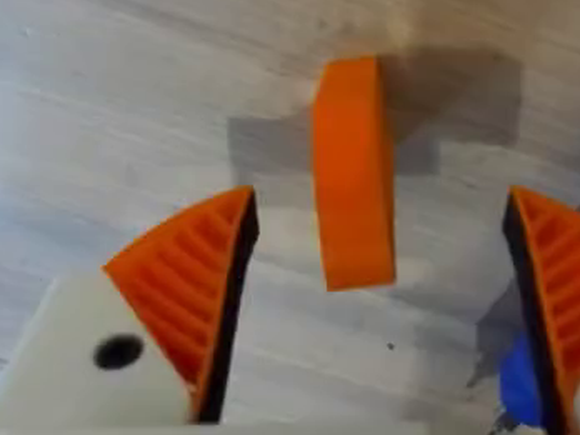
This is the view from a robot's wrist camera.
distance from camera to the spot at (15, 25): 24.7 cm
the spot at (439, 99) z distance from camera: 23.5 cm
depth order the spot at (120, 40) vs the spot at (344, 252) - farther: The spot at (120, 40)
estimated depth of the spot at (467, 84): 23.0 cm
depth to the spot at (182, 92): 25.0 cm
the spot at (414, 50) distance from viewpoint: 22.7 cm
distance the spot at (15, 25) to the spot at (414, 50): 15.3 cm
